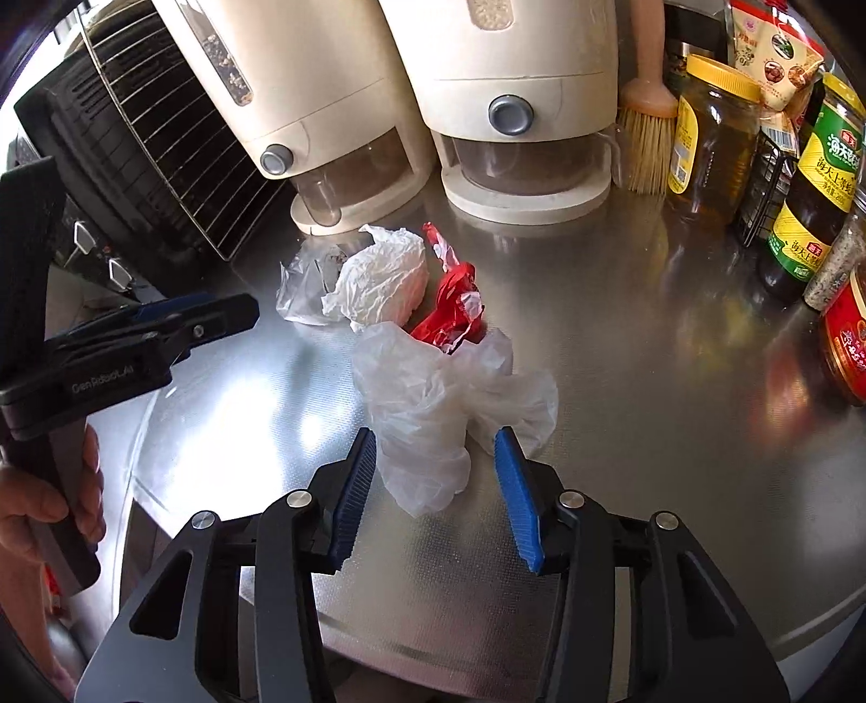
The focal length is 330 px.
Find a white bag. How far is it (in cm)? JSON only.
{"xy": [383, 282], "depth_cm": 18.0}
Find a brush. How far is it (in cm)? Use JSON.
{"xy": [648, 138], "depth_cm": 17.6}
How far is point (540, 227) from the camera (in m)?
0.23
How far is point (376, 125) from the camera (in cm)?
21.0
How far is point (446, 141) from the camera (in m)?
0.24
